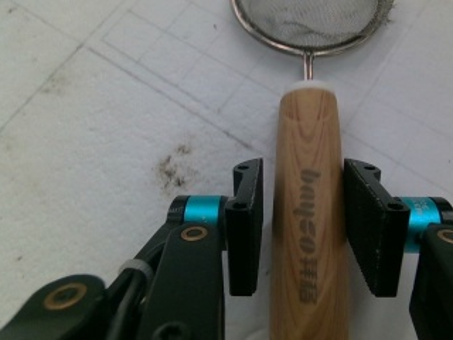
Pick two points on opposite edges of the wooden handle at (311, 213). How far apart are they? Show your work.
Real span ≈ 2.0 cm
Endpoints: (273, 213), (343, 213)
Span in pixels = 343 − 273 = 70 px
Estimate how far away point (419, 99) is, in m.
0.126
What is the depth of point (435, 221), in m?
0.076
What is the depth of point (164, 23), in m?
0.147
